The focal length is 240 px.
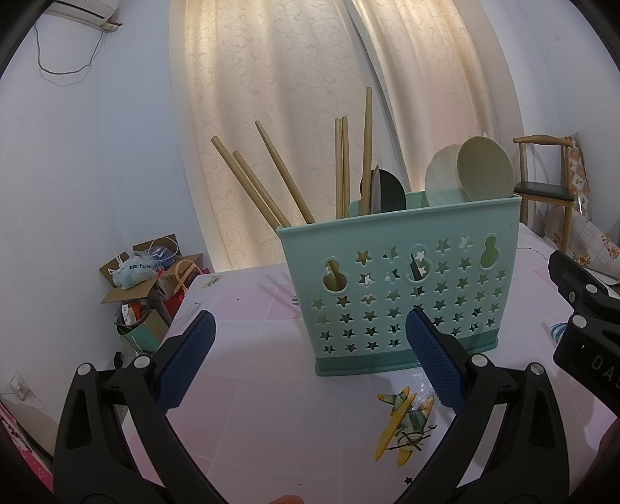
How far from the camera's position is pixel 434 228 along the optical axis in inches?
4.62

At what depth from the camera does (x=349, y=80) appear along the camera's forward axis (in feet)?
3.592

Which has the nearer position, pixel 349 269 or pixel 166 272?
pixel 349 269

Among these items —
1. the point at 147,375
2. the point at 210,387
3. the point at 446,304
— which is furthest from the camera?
the point at 210,387

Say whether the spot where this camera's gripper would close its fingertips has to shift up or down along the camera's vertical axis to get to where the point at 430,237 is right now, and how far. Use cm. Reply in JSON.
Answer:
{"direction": "up", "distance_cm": 4.0}

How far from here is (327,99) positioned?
1.130m

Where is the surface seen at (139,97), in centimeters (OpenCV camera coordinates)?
(-115.2, -101.2, 105.1)

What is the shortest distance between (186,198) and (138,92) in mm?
935

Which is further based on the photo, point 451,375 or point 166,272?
point 166,272

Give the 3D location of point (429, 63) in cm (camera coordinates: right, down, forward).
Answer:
(78.9, -120.8, 106.9)

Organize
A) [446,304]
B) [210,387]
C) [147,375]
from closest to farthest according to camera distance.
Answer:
[147,375] → [446,304] → [210,387]

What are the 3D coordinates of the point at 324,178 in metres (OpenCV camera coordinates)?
(0.079, -0.363, 1.228)

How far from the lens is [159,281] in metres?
0.987

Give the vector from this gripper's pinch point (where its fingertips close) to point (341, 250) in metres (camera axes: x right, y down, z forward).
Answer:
(0.018, -0.033, 0.001)

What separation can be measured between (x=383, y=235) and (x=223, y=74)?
1685 mm

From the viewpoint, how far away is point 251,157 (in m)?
1.244

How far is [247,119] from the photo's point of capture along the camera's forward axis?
1.222m

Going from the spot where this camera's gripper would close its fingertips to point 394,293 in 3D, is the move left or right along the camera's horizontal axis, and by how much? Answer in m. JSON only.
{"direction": "right", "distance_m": 0.051}

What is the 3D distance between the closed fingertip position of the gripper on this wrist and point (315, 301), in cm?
1.7

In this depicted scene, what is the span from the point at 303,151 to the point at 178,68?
3.917 feet

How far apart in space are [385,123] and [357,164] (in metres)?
0.335

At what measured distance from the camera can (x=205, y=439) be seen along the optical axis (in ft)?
0.465

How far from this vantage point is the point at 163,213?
1.200 m

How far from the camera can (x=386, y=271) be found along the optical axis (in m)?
0.130

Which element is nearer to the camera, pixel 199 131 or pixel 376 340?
pixel 376 340

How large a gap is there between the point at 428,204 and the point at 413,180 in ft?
4.143

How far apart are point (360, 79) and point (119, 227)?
1760 millimetres
